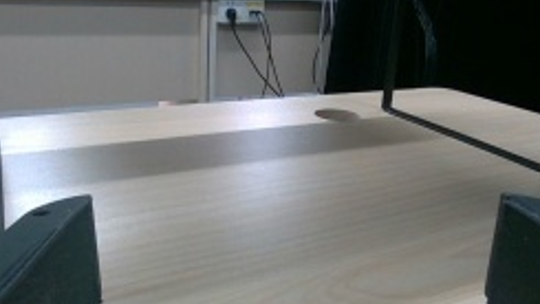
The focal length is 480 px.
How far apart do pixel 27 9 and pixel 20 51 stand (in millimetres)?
103

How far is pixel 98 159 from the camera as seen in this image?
410 millimetres

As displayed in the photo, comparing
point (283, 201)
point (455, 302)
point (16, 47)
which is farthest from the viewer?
point (16, 47)

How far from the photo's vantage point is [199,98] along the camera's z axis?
57.86 inches

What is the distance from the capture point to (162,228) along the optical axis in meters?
0.298

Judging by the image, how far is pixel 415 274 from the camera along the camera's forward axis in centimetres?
26.6

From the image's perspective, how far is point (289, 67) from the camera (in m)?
1.604

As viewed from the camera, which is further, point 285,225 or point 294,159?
point 294,159

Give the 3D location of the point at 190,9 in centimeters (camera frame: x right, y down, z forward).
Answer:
(-22.4, -39.7, 136.5)

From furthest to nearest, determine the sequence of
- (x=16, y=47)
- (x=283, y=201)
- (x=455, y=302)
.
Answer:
(x=16, y=47), (x=283, y=201), (x=455, y=302)

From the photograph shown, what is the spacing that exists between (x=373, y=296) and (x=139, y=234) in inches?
5.63

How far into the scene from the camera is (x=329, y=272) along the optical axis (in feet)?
0.858

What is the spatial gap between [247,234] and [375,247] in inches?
3.13

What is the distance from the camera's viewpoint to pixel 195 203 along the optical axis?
1.109ft

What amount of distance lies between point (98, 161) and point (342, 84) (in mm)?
1050

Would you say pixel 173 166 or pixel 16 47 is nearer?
pixel 173 166

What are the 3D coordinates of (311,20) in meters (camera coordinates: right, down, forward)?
(0.134, -0.422, 1.587)

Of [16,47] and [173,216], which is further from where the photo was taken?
[16,47]

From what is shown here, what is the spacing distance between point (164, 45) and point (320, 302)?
1233 mm

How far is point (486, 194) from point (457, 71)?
77.1 centimetres

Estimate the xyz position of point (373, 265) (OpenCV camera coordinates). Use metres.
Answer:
(0.059, 0.065, 0.272)

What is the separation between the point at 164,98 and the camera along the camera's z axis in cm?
141.7

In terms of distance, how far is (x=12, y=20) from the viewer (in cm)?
116.4
